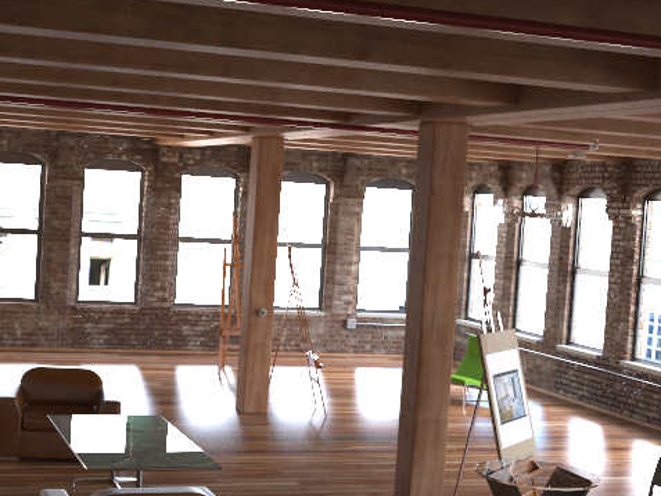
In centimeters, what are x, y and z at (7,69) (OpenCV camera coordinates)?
(-219, -121, 826)

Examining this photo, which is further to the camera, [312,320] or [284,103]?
[312,320]

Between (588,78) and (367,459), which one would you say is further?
(367,459)

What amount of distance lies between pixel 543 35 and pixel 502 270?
14.2 metres

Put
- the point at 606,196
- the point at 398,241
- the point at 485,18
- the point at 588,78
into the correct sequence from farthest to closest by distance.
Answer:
the point at 398,241 → the point at 606,196 → the point at 588,78 → the point at 485,18

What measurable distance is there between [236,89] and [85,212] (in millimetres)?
9519

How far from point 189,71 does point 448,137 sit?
285cm

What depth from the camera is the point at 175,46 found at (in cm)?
586

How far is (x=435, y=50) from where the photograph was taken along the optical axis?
6170 mm

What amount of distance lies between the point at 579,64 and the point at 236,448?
6.40m

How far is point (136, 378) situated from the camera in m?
15.6

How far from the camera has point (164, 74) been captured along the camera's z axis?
7.30 metres

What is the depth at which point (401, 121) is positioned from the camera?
971cm

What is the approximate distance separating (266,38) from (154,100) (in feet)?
14.5

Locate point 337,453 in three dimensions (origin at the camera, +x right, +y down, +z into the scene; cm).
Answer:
(6, 198, 1183)

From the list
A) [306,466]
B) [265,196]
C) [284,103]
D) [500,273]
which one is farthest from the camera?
[500,273]

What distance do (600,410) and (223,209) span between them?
6446 millimetres

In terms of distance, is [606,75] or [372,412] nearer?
[606,75]

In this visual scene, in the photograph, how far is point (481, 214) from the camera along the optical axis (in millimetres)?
19179

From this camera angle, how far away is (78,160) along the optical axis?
17582mm

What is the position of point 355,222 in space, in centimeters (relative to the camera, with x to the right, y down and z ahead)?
(38, -40, 1924)

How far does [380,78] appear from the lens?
766 cm

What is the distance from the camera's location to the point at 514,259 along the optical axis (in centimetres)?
1797
